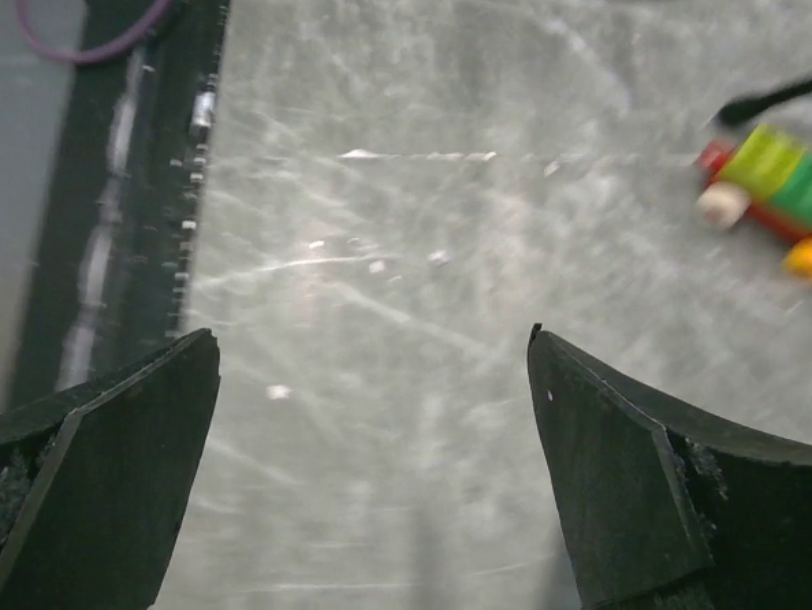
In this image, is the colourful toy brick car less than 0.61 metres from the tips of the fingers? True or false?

true

